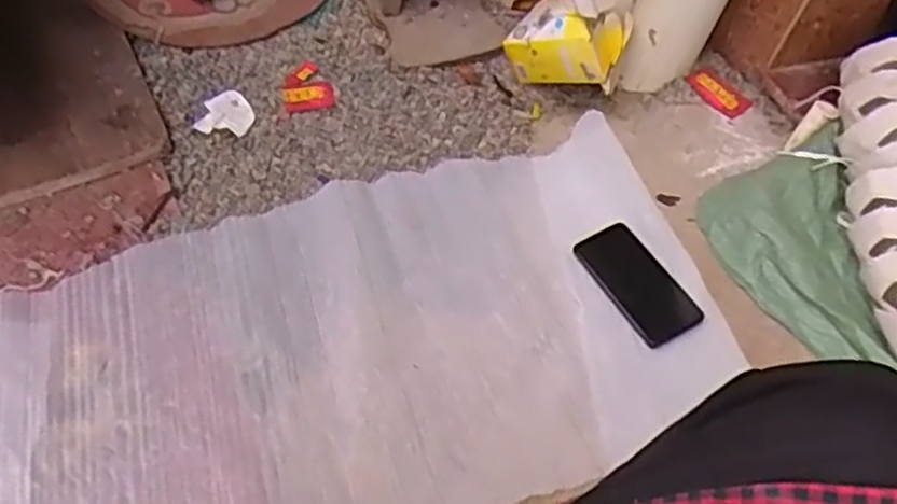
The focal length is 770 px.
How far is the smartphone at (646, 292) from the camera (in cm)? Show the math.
Edges: (596, 232), (681, 335)
Physical size across the line of sight ≈ 15.5 cm
Size in pixels = sqrt((681 - 596)^2 + (335 - 232)^2) = 134 px
Depth = focal length * physical size / size in pixels = 770 * 15.5 / 134 = 89.1 cm
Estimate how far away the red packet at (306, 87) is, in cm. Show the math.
Edges: (281, 91), (334, 91)
Physical size across the line of sight ≈ 7.4 cm
Size in pixels = 334 - 281 = 53 px
Depth = focal length * physical size / size in pixels = 770 * 7.4 / 53 = 107.5 cm
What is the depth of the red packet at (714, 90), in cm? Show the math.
Edges: (691, 72), (742, 114)
Physical size across the line of sight ≈ 9.1 cm
Size in pixels = sqrt((742 - 691)^2 + (114 - 72)^2) = 66 px
Depth = focal length * physical size / size in pixels = 770 * 9.1 / 66 = 106.2 cm
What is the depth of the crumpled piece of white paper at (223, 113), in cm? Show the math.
Edges: (192, 124), (252, 124)
Physical size across the line of sight ≈ 8.1 cm
Size in pixels = 252 - 192 = 60 px
Depth = focal length * physical size / size in pixels = 770 * 8.1 / 60 = 104.0 cm
